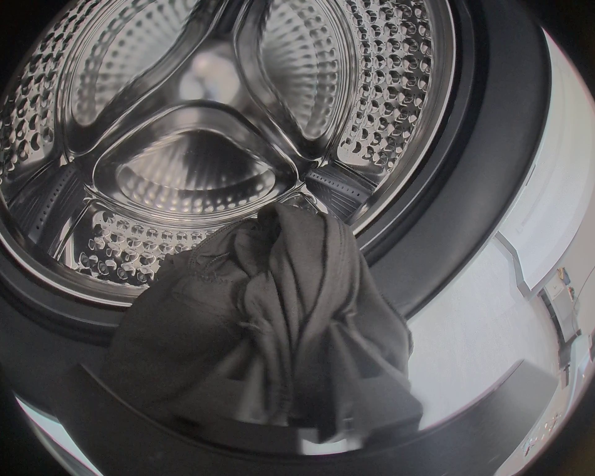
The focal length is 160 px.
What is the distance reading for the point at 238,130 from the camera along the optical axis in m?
0.22

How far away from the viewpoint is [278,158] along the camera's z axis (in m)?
0.29

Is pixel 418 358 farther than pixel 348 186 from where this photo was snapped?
Yes

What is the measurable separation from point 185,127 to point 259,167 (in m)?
0.15

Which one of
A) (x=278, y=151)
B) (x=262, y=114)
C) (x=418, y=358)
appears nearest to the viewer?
(x=262, y=114)

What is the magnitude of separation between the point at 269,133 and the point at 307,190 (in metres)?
0.13

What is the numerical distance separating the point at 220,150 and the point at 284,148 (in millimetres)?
115

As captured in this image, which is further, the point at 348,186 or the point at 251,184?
the point at 251,184

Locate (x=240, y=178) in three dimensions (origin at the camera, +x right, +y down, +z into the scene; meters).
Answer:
(-0.108, -0.115, 0.290)

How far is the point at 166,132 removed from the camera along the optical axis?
0.17m

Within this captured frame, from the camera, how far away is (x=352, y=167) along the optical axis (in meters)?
0.28

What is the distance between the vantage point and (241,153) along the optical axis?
0.843 feet

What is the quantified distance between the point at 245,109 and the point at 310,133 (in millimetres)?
133

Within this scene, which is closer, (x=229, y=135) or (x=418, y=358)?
(x=229, y=135)

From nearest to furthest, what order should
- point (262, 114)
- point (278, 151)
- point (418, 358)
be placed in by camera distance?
point (262, 114), point (278, 151), point (418, 358)

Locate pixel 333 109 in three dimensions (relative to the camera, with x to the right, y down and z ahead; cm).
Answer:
(6.9, -24.2, 25.0)

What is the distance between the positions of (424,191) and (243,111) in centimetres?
25.8

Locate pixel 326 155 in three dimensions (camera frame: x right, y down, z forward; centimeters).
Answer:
(6.2, -17.5, 31.7)

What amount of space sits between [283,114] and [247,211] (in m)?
0.20

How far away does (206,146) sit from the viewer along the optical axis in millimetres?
219

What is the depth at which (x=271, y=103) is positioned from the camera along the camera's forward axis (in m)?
0.21

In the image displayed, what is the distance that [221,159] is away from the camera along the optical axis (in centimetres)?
24.7

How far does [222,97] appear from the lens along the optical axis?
170 mm
